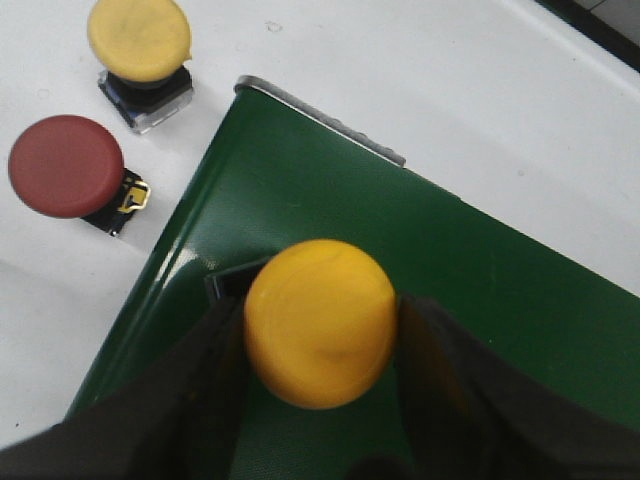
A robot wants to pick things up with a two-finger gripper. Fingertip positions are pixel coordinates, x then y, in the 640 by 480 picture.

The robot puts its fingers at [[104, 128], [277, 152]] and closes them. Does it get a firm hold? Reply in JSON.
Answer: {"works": false, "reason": "finger_hits_object"}

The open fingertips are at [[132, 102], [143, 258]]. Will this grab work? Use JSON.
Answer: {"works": false, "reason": "slips"}

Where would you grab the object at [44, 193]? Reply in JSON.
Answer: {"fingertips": [[21, 232], [138, 132]]}

